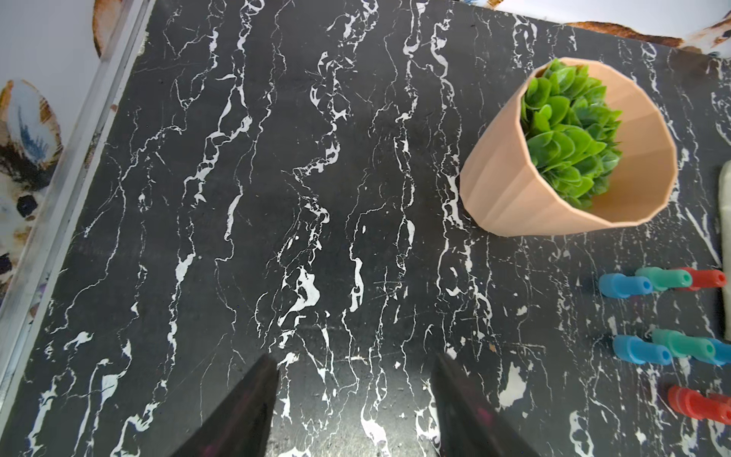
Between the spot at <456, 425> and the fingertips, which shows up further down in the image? the spot at <456, 425>
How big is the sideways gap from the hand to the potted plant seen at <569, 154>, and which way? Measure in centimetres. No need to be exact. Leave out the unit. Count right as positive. +16
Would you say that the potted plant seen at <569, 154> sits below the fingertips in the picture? no
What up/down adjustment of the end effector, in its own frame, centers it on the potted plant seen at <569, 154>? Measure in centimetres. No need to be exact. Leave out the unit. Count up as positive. +5
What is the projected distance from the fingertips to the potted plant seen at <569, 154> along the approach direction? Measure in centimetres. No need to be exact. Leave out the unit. 13
